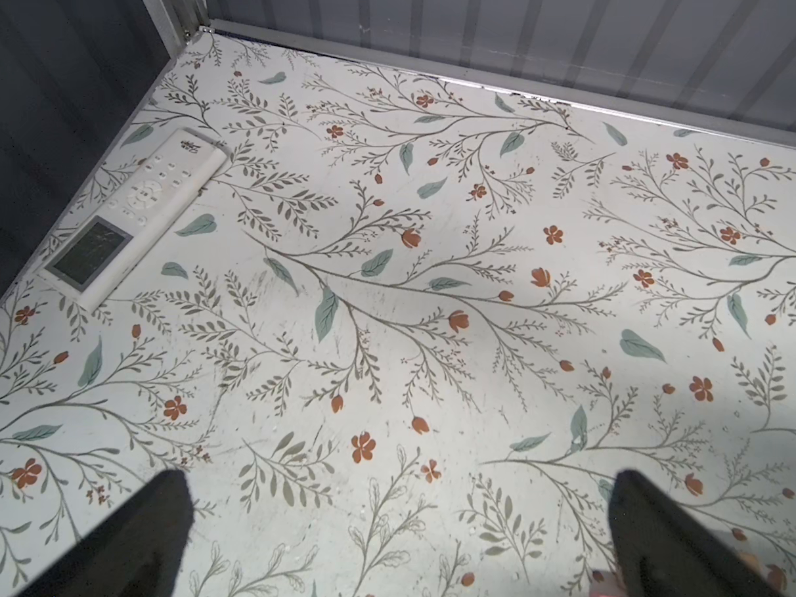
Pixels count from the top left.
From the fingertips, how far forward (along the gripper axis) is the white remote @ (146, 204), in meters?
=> 0.262
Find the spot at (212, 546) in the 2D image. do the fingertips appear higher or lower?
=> higher
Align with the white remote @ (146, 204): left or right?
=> left
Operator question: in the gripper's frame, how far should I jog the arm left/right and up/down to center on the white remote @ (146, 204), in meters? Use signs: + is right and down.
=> [-0.199, 0.046]
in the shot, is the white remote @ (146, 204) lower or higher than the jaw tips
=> higher
